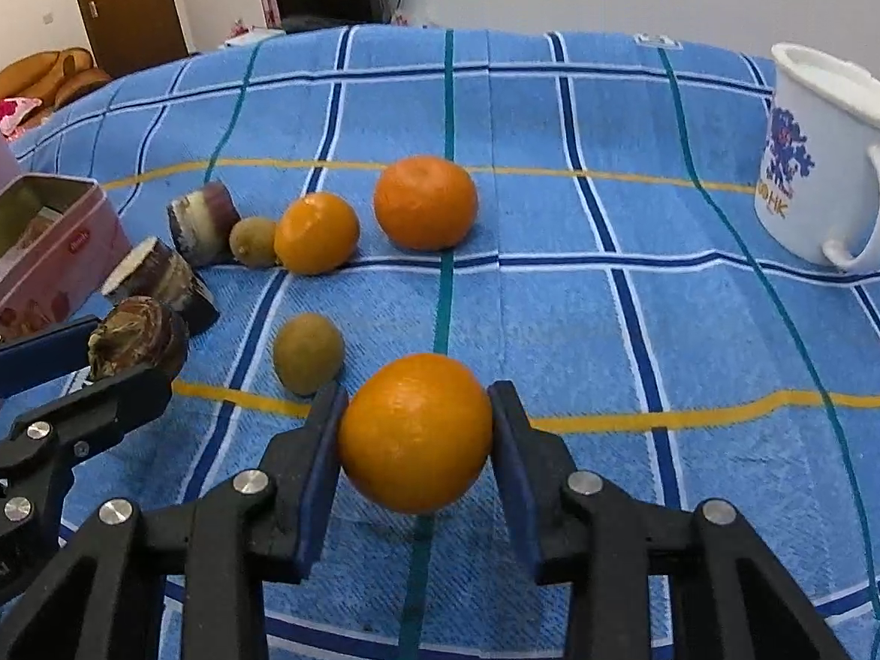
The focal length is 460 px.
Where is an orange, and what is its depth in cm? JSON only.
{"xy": [414, 441], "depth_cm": 9.2}
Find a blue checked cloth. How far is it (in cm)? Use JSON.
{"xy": [605, 288], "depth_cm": 18.0}
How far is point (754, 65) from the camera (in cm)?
24.4
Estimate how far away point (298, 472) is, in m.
0.082
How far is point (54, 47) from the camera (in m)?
2.711
